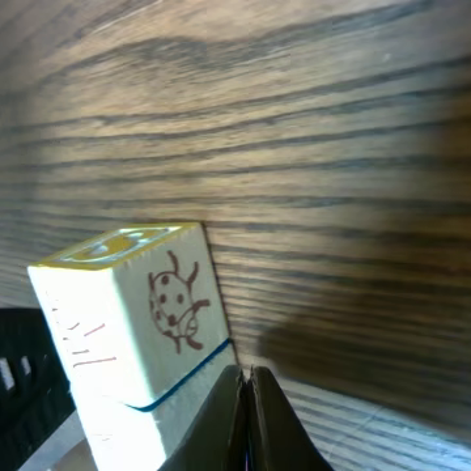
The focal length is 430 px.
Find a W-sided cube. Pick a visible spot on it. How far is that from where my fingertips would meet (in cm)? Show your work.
Where the fingertips would meet: pixel (244, 389), depth ≈ 9.5 cm
W-sided cube: pixel (127, 295), depth ≈ 8.2 cm
Forward = object depth - fingertip depth = 8.2 - 9.5 = -1.3 cm
Right of the fingertips ≈ -2.3 cm
Down from the fingertips ≈ -2.3 cm
Straight-line distance = sqrt(forward^2 + right^2 + down^2) = sqrt((-1.3)^2 + (-2.3)^2 + (-2.3)^2) = 3.5 cm
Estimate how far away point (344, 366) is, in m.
0.090
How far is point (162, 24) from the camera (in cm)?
8.8
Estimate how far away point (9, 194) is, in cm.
15.1
